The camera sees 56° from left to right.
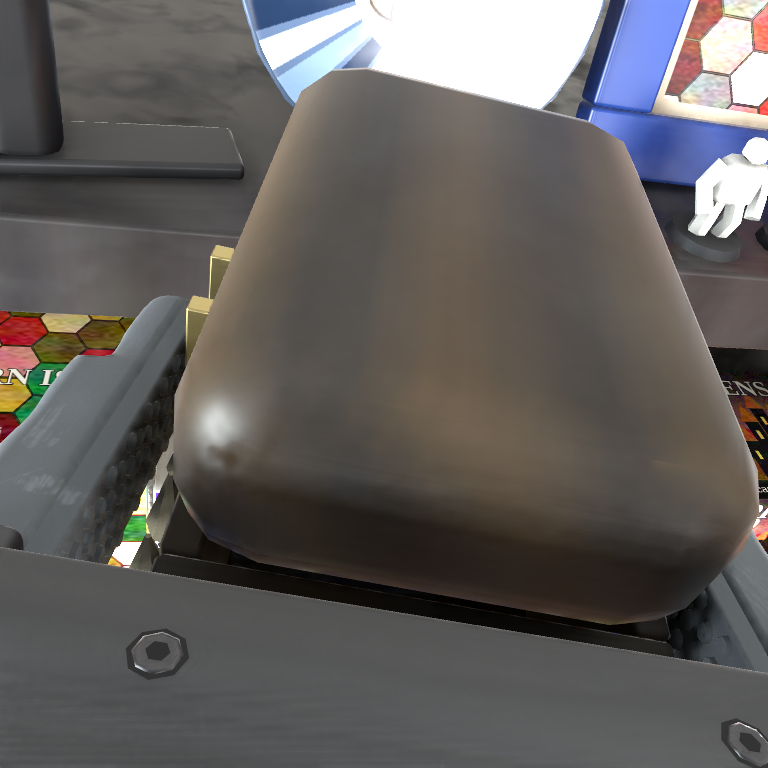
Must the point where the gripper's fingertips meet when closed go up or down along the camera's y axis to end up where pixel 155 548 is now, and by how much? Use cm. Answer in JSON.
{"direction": "down", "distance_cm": 2.3}

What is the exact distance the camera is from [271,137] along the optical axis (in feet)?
0.93

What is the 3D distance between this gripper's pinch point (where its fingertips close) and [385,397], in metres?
0.07

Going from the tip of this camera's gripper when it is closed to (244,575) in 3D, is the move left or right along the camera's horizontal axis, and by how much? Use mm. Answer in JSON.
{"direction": "left", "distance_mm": 22}

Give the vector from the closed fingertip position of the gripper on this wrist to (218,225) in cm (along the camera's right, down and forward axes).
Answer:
(-5.6, -5.1, 7.9)

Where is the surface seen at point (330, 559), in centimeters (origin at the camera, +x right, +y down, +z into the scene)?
(-0.6, 2.1, 8.6)

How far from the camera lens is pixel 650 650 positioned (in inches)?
4.00

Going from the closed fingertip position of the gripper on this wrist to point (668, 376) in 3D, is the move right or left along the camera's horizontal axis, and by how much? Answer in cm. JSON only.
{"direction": "right", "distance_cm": 3.2}

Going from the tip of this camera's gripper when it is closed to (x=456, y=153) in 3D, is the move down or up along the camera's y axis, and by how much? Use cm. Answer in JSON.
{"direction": "up", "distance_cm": 3.9}

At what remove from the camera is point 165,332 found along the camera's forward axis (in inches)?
5.09

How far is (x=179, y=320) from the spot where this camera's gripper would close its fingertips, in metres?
0.05

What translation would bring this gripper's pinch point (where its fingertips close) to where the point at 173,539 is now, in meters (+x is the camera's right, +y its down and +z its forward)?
(-0.032, 0.022, -0.054)

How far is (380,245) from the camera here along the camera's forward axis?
0.10 m

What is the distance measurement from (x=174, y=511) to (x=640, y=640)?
0.07 metres

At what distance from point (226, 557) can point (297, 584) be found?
0.05m

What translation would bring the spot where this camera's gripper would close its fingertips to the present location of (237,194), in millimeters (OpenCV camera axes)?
(-54, -65, 94)

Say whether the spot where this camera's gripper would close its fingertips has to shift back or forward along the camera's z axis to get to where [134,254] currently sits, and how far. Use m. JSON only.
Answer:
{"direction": "forward", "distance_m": 0.076}

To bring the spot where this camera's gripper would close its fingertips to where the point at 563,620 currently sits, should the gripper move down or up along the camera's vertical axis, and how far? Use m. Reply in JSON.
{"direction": "down", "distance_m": 0.043}

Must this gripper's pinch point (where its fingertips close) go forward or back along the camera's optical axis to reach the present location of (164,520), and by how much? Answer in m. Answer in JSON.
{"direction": "back", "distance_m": 0.043}
